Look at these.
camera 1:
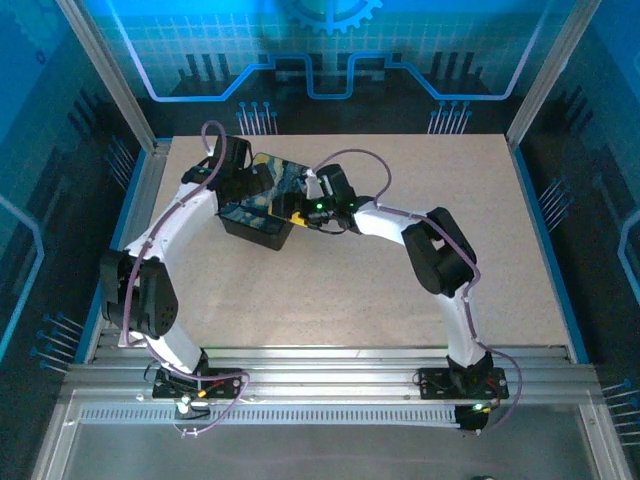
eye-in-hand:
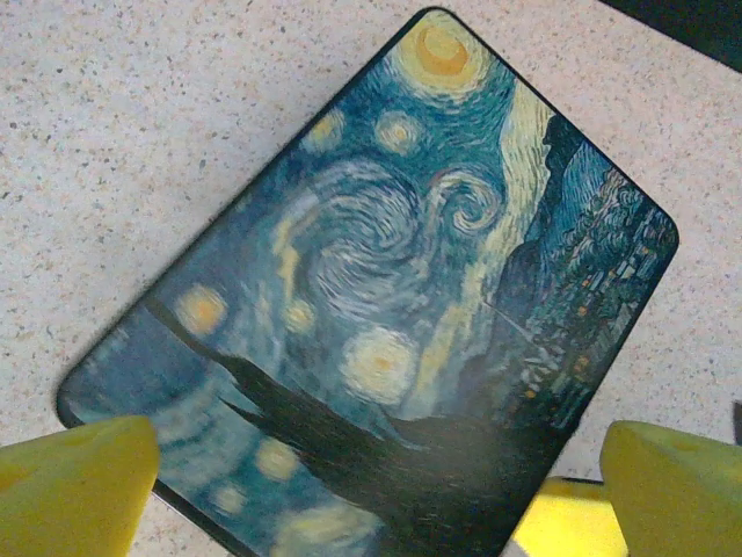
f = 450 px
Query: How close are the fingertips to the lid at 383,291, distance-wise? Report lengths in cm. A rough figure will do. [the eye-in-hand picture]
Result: 10
